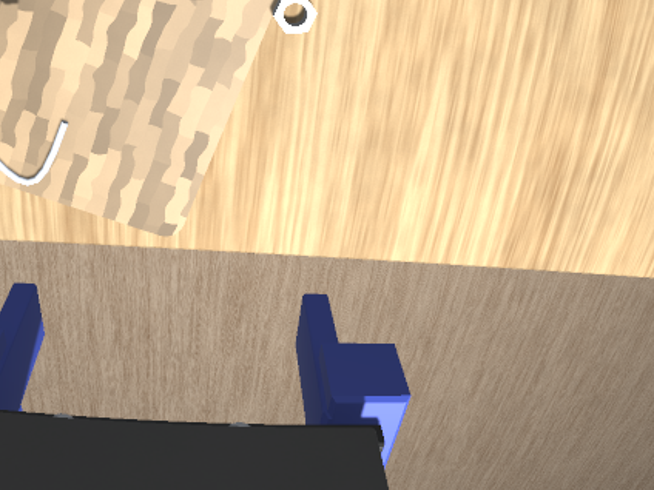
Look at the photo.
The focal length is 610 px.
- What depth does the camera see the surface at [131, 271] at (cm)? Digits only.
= 129.1
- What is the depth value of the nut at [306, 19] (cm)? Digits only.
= 29.6
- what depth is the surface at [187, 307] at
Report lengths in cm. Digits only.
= 136.3
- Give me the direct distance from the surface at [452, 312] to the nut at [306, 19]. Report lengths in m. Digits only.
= 1.278
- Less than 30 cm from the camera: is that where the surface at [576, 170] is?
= no
